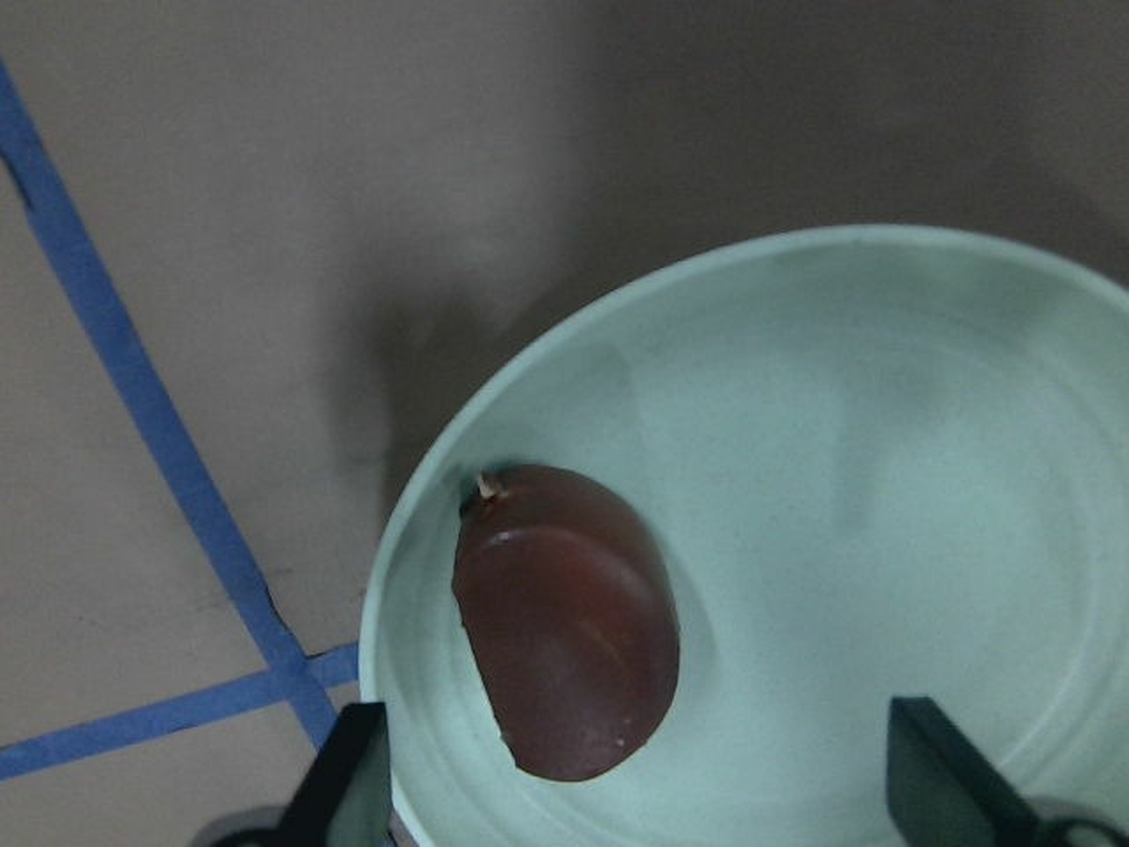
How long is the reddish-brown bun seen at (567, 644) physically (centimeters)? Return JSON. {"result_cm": 6.4}
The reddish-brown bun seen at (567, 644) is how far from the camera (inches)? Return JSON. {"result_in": 6.1}
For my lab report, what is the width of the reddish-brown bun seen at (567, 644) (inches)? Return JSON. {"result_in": 1.6}
